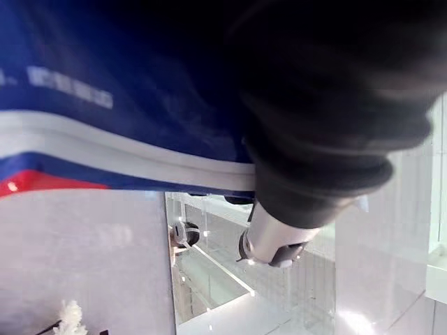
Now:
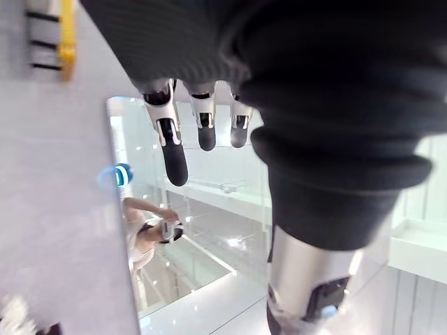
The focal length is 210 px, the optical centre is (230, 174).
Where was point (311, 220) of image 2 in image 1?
on the gripper
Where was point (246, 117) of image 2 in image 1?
hidden
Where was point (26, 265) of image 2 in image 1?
[83, 270]
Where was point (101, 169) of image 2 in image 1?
hidden
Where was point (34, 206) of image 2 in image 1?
[94, 214]
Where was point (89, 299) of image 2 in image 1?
[135, 306]
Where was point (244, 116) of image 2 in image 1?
hidden
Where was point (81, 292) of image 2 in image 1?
[128, 298]
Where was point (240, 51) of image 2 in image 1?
on the gripper
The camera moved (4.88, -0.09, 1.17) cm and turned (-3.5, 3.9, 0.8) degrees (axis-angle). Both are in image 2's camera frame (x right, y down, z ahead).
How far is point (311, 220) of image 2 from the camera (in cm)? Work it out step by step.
Match in image 1: it moves with the camera, so can't triangulate
Depth by eye ≈ 6.0 cm
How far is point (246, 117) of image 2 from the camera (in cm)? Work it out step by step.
Match in image 1: hidden, so can't triangulate
Depth by eye ≈ 16.5 cm
